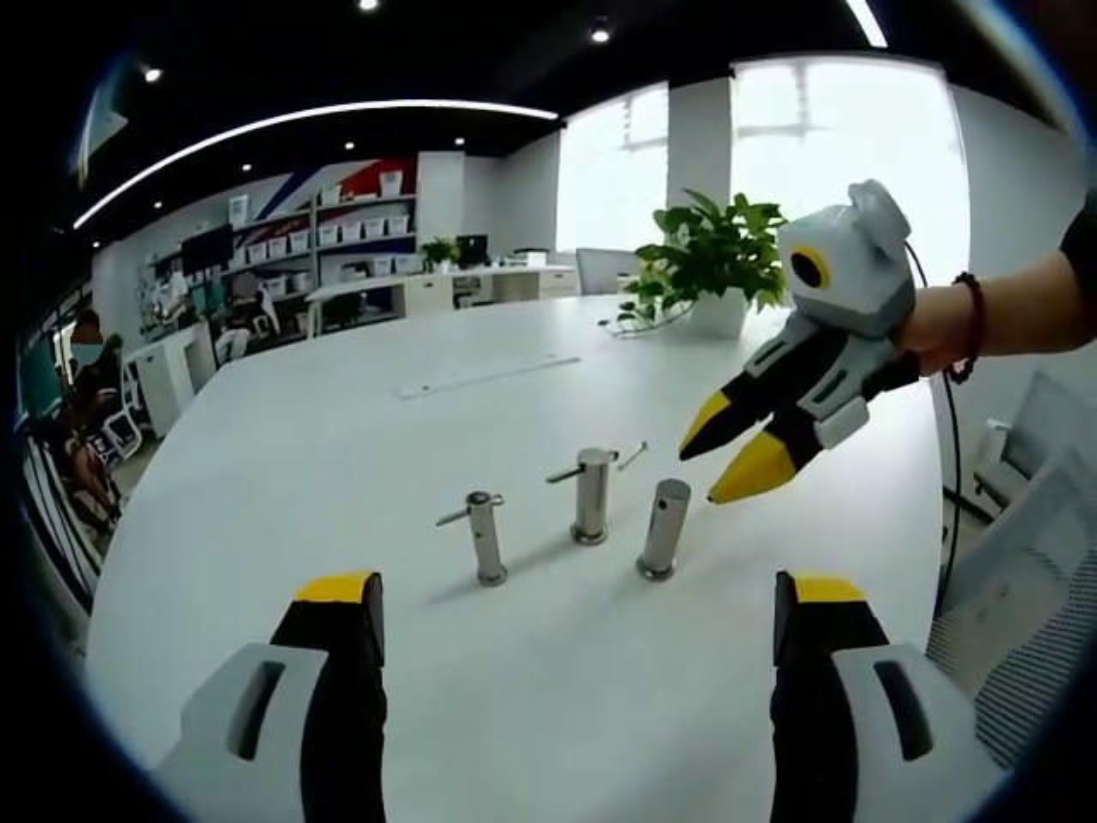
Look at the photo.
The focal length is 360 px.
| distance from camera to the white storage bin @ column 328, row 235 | 359.9 centimeters |
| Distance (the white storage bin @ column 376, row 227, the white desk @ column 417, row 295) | 256.9 centimeters |
